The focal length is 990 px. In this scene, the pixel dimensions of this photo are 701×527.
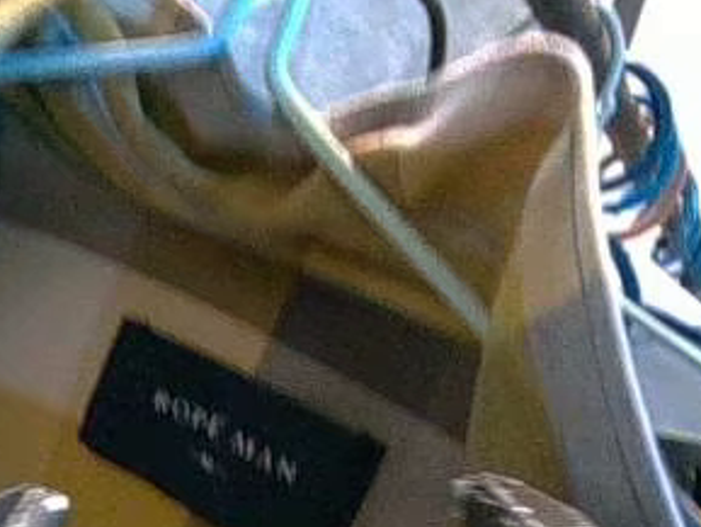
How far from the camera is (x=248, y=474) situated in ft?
0.63

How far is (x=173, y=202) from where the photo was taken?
0.20 metres

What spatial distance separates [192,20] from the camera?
188 millimetres

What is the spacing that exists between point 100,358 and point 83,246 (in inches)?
0.98

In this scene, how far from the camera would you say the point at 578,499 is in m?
0.12

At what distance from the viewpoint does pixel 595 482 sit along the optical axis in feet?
0.39

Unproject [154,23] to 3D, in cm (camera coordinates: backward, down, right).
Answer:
(-18.8, -4.4, -3.6)

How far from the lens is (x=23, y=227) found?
0.22 metres

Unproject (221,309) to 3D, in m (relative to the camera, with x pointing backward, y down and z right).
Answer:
(-0.203, 0.010, -0.026)

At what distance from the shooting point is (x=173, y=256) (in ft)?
0.68

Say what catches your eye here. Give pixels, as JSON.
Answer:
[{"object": "light blue hanger", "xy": [321, 142]}]

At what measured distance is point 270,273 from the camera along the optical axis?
0.660 feet

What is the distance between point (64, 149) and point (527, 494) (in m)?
0.13
